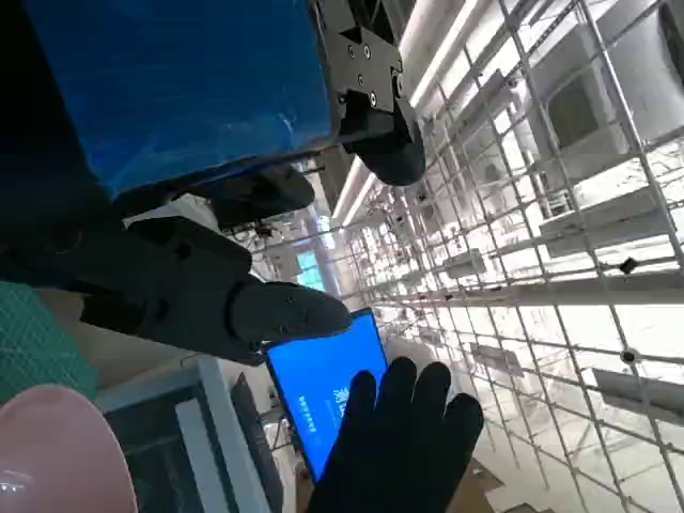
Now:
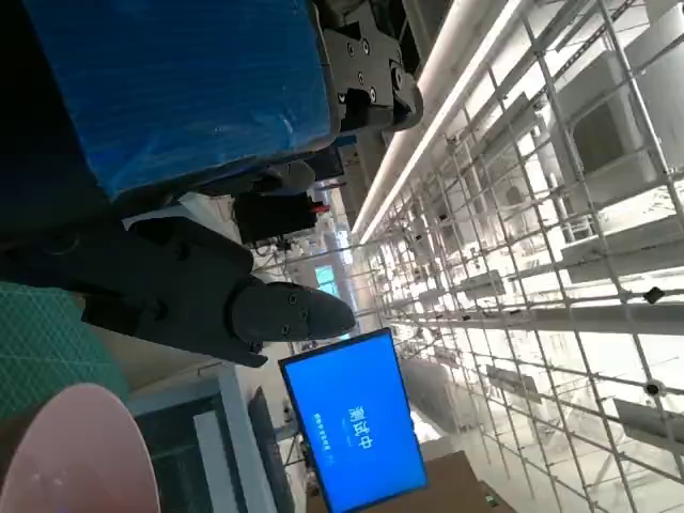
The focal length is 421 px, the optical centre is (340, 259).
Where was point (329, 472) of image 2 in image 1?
[317, 455]
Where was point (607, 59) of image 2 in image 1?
[580, 32]
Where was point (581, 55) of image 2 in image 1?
[554, 29]
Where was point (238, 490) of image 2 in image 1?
[225, 476]
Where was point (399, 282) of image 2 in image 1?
[381, 265]
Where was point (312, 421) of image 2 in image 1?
[297, 405]
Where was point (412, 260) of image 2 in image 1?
[393, 242]
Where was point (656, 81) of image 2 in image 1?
[628, 53]
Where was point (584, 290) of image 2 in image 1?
[562, 264]
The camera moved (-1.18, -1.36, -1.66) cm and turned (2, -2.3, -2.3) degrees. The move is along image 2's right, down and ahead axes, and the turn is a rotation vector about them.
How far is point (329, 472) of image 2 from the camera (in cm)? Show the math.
Match in image 1: (317, 455)
Lens distortion: small
Without the rotation = (317, 455) rotated by (-2, 2.3, 2.3) degrees = (325, 472)
Parallax in x = 325 - 329 = -4 px, too small to triangulate
Estimated depth ~ 119.9 cm
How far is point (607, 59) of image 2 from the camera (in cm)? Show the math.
Match in image 1: (580, 32)
Lens distortion: small
Without the rotation = (580, 32) rotated by (-2, 2.3, 2.3) degrees = (607, 56)
Parallax in y = 56 - 59 = -3 px, too small to triangulate
Estimated depth ~ 248.7 cm
